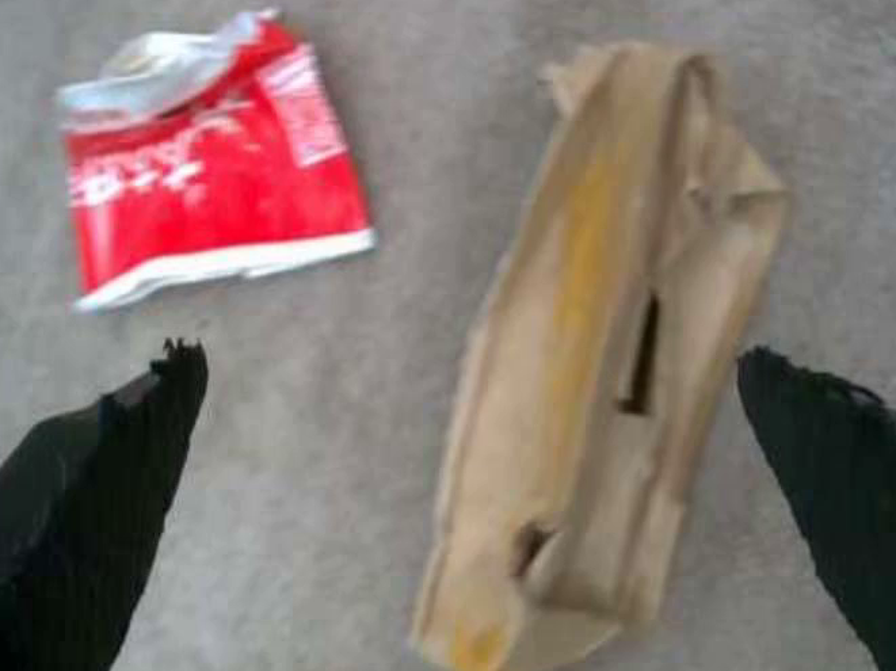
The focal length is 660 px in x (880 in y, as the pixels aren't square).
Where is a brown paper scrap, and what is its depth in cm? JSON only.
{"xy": [587, 355], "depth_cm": 21.2}
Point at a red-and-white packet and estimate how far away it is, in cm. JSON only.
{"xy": [205, 183], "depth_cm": 32.0}
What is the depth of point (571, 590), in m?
0.221
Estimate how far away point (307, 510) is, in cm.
31.3
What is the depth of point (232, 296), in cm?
32.9
